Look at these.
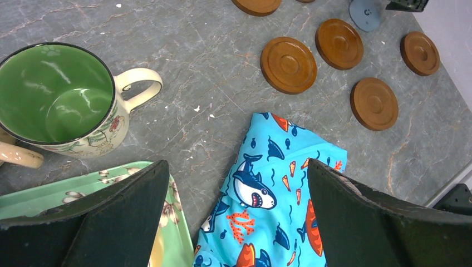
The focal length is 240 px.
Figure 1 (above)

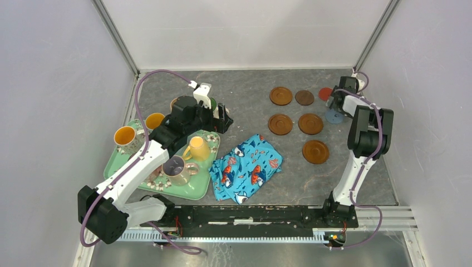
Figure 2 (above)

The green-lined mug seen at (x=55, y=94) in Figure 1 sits 290 mm from the camera.
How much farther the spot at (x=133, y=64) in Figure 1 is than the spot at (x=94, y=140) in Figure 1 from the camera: 112 mm.
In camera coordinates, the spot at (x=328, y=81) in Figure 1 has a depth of 462 mm.
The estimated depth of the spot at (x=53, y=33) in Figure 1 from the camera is 334 mm.
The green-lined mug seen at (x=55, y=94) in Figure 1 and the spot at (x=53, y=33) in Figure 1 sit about 110 mm from each other.
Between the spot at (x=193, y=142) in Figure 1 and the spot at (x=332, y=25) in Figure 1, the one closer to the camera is the spot at (x=193, y=142) in Figure 1.
